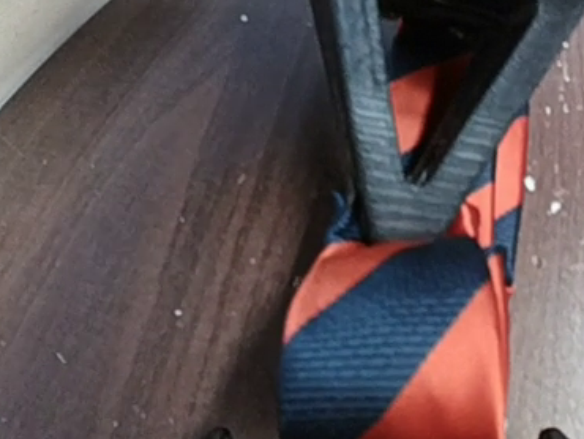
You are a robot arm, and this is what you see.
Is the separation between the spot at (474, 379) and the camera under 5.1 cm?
no
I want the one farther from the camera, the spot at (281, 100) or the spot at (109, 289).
spot at (281, 100)
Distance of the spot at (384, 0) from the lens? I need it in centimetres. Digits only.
12
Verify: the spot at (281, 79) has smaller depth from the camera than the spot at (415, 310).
no
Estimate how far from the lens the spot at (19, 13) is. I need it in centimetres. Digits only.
17
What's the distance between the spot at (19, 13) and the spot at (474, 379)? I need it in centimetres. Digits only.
19
